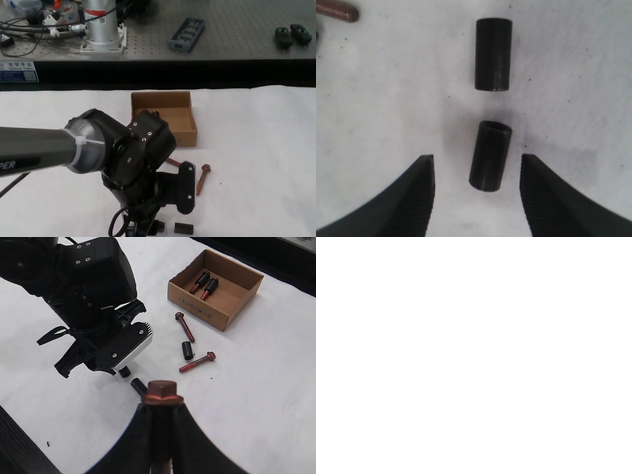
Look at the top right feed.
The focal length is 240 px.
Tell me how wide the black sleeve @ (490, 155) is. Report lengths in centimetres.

roughly 1.7 cm

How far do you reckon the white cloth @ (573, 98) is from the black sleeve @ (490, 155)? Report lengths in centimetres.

roughly 5.2 cm

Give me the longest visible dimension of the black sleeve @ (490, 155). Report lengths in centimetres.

roughly 3.7 cm

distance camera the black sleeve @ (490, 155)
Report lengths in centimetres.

roughly 12.7 cm

